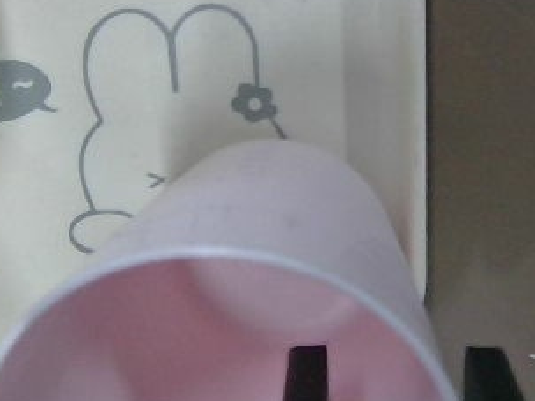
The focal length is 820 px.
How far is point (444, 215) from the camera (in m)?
0.20
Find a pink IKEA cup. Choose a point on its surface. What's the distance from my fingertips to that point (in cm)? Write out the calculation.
Where the fingertips would meet: pixel (407, 396), depth ~ 16.0 cm
Pink IKEA cup: pixel (266, 254), depth ~ 11.8 cm
Ahead = object depth - fingertip depth = 11.8 - 16.0 = -4.2 cm
Right of the fingertips ~ -2.4 cm
Down from the fingertips ~ -3.6 cm
Distance = sqrt(ahead**2 + right**2 + down**2) = sqrt((-4.2)**2 + (-2.4)**2 + (-3.6)**2) = 6.0 cm
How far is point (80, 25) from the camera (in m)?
0.19
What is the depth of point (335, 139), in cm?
19.8
